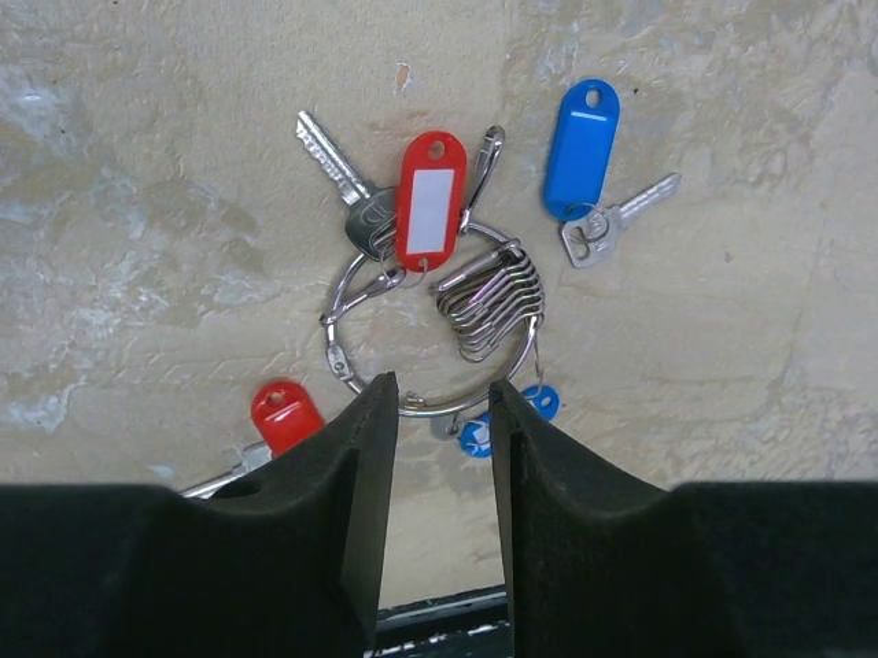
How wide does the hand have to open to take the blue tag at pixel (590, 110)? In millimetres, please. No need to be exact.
22 mm
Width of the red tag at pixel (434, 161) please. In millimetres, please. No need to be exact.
23 mm
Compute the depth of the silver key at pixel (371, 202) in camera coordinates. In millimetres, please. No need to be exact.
181 mm
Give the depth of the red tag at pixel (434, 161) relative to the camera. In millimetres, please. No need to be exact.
172 mm
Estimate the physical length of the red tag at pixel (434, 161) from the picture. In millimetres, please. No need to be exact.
47 mm
